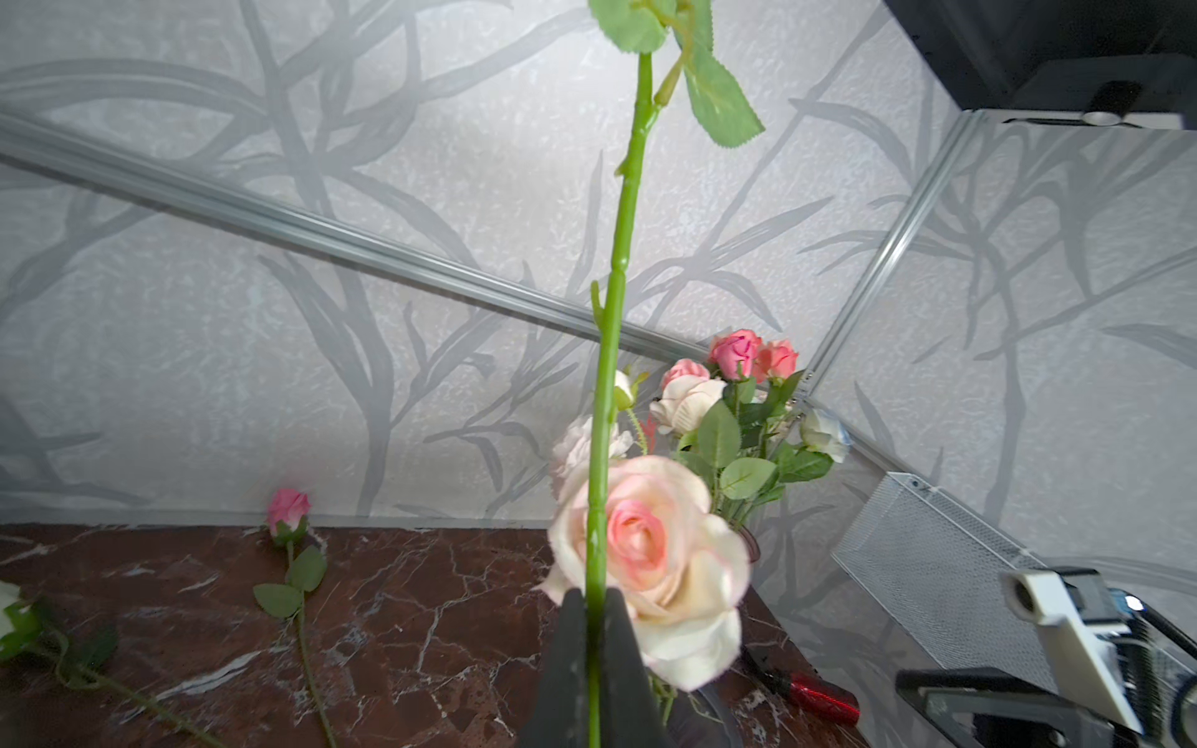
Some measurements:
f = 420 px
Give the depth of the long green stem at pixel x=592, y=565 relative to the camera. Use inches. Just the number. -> 3.6
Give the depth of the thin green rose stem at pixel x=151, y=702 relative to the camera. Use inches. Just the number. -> 15.0
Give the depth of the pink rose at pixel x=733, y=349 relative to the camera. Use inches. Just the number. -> 22.2
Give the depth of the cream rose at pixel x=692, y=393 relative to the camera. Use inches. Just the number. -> 17.1
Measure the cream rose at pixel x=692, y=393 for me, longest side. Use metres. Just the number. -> 0.072
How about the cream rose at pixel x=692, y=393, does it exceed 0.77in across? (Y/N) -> Y
